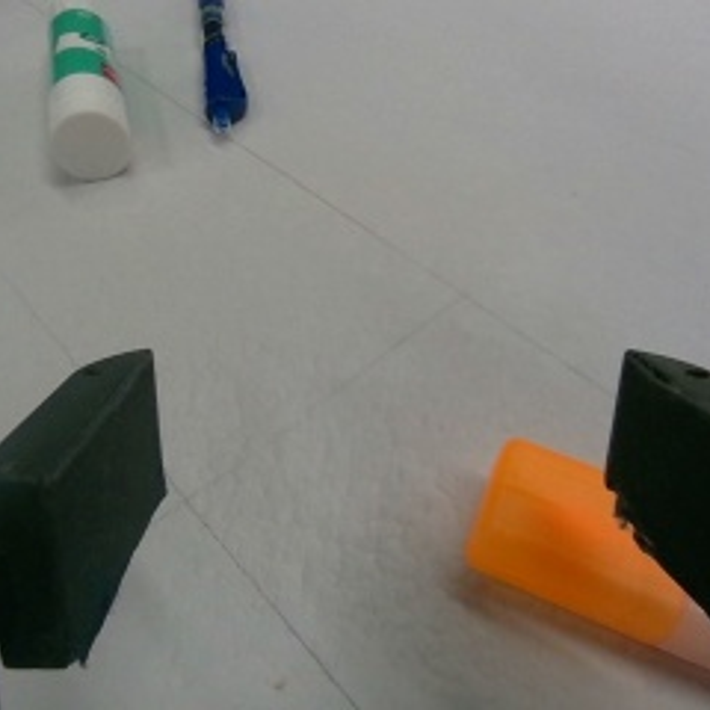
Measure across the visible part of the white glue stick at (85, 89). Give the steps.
Physical size ~ 2.2 cm
Edge pixels: (53, 93), (120, 85)
Size in the image = sqrt((120 - 53)**2 + (93 - 85)**2) = 67 px
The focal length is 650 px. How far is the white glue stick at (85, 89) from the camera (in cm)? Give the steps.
Depth = focal length * physical size / size in the image = 650 * 2.2 / 67 = 21.3 cm
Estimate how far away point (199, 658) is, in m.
0.122
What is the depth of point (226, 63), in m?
0.248
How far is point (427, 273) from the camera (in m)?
0.186
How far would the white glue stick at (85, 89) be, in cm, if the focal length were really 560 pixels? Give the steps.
Depth = focal length * physical size / size in the image = 560 * 2.2 / 67 = 18.4 cm
